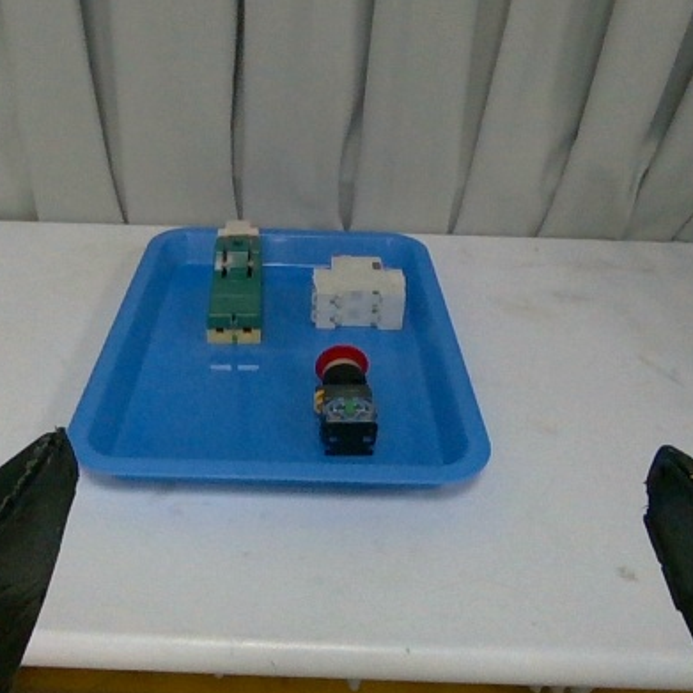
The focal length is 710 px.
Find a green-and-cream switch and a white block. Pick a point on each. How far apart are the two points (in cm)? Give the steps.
Green-and-cream switch: pixel (236, 293), depth ≈ 58.2 cm
White block: pixel (357, 296), depth ≈ 58.0 cm
Offset in the image plane ≈ 9.9 cm
Depth offset = 58.2 - 58.0 = 0.2 cm
Distance = √(offset in the image plane² + depth offset²) = √(9.9² + 0.2²) = 9.9 cm
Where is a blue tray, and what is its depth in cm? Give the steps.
Pixel: (183, 422)
Edge pixels: (103, 351), (463, 360)
Apparent span = √((463 - 103)² + (360 - 351)²) = 360 px
Physical span ≈ 25.8 cm
Distance from the camera = focal length × physical span / apparent span = 710 × 25.8 / 360 = 50.9 cm
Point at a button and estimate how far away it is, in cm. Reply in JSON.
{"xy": [344, 406], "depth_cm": 46.0}
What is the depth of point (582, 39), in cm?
63.5
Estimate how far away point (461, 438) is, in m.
0.447
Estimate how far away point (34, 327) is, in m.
0.595
